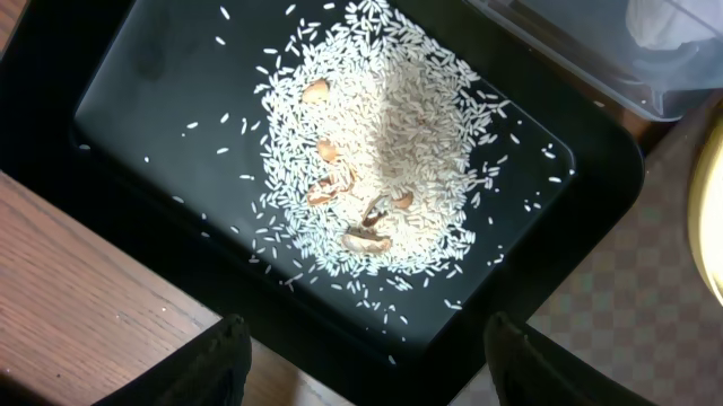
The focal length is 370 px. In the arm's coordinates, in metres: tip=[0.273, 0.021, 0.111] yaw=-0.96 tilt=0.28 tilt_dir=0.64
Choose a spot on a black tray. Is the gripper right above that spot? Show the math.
Black tray: at (92, 182)
Spot straight below the gripper: (364, 227)
Gap right in the picture: about -0.151 m
Gap up in the picture: about 0.024 m
Picture right, in the arm's axes = (cos(yaw), sin(yaw)) = (cos(-0.96), sin(-0.96)) = (0.574, -0.819)
Picture up, in the arm's axes = (-sin(yaw), cos(yaw)) = (0.819, 0.574)
Move = gap right * picture right + gap up * picture up = -0.151 * (0.574, -0.819) + 0.024 * (0.819, 0.574) = (-0.067, 0.137) m
New position = tip + move = (0.273, 0.021) + (-0.067, 0.137) = (0.206, 0.158) m
Distance to move = sqrt((-0.067)^2 + 0.137^2) = 0.153 m
Lined up (within 0.02 m)? 0.153 >= 0.02, so no
